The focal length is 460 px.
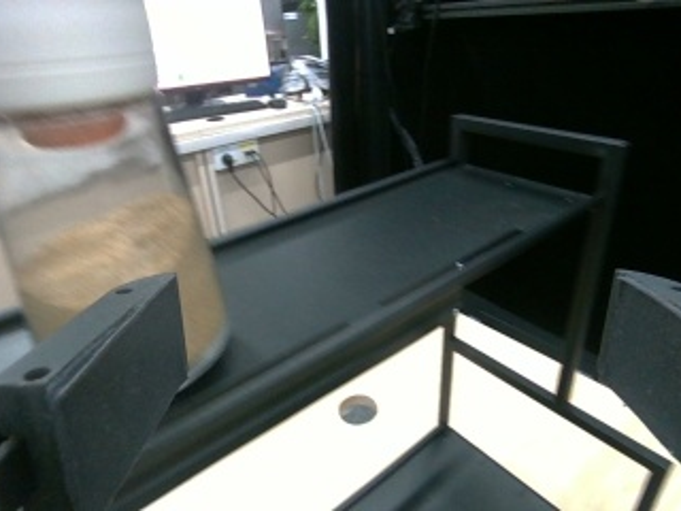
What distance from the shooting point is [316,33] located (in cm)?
208.7

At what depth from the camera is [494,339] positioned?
0.653 meters

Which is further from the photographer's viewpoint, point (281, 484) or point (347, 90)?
point (347, 90)

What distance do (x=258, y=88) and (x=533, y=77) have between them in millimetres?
1268

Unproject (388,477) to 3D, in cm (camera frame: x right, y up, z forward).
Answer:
(4.8, -22.2, 45.8)

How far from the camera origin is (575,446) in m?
0.483

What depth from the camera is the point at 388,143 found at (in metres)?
1.450

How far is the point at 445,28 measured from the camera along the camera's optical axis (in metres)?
1.221

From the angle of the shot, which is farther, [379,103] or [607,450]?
[379,103]

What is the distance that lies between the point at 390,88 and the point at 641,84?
2.276ft

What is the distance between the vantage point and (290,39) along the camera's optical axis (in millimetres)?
2004

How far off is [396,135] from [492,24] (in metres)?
0.470

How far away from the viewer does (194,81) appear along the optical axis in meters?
1.834

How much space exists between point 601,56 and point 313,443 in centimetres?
91.0

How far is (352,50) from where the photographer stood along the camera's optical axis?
4.298 ft

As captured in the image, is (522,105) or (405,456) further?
(522,105)

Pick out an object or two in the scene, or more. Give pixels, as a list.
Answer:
- jar (86, 201)

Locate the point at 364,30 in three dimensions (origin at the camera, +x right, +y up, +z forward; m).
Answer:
(0.067, 0.604, 1.239)
